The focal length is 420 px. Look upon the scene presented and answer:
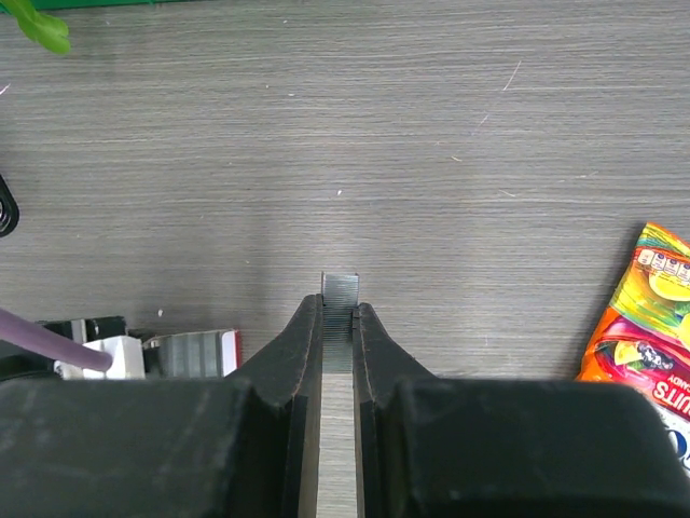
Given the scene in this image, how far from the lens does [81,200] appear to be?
0.350 metres

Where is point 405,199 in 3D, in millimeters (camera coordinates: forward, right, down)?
(333, 47, -47)

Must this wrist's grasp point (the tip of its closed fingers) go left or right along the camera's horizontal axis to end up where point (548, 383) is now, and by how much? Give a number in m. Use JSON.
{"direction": "right", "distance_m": 0.019}

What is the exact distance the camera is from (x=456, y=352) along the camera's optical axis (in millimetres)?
322

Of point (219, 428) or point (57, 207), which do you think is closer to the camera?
point (219, 428)

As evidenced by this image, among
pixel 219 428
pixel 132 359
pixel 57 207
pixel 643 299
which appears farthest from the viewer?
pixel 57 207

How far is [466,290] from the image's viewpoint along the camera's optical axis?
0.325 meters

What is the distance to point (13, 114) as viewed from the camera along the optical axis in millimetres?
360

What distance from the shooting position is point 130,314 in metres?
0.340

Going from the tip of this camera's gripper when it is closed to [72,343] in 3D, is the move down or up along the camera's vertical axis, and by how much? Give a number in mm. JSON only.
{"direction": "down", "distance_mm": 20}

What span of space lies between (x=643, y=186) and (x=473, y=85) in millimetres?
152

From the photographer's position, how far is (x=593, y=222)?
12.74 inches

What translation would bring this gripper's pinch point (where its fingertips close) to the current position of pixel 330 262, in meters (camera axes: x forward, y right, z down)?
(0.184, -0.010, -0.015)

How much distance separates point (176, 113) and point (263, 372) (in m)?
0.329

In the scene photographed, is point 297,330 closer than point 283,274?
Yes

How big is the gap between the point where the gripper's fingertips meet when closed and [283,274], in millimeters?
191

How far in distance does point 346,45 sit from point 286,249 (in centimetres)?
17.5

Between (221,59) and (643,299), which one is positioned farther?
(221,59)

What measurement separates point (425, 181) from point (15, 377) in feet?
0.936

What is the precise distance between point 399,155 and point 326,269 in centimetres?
10.7

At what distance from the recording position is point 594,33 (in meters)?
0.334

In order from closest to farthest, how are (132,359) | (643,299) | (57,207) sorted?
(132,359) < (643,299) < (57,207)

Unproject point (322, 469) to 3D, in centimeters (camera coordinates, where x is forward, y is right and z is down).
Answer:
(32.2, -1.8, 16.2)

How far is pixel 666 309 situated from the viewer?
0.293 meters

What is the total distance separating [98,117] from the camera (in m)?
0.355

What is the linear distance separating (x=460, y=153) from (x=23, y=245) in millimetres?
369

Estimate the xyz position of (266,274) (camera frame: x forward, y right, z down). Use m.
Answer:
(0.335, -0.063, 0.013)
